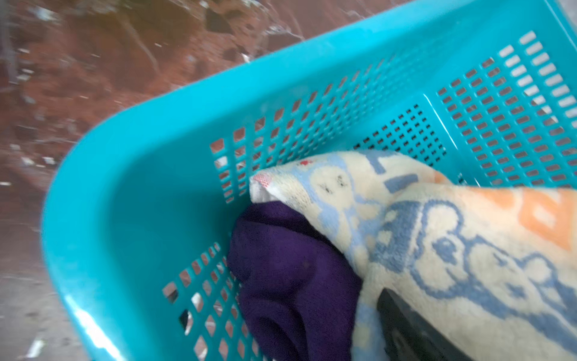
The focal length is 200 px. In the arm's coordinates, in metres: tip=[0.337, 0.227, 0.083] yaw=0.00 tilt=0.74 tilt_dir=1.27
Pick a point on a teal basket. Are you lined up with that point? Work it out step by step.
Teal basket: pixel (445, 81)
Where the gripper would land, going straight down: (255, 271)
Offset right in the image ~ 0.183 m
Offset up in the image ~ 0.166 m
Image right, in the arm's axes = (cos(yaw), sin(yaw)) = (cos(0.00), sin(0.00)) = (1.000, 0.000)
Image up, in the arm's axes = (-sin(yaw), cos(yaw)) = (0.000, 1.000)
Move = offset right * image right + offset up * image up = 0.183 * (1.000, 0.000) + 0.166 * (0.000, 1.000) = (0.183, 0.166) m
Target = tip + move = (0.337, 0.227) + (0.183, 0.166) = (0.520, 0.393) m
Length of the move = sqrt(0.183**2 + 0.166**2) = 0.247 m
Lined up (within 0.02 m)? 0.247 >= 0.02, so no
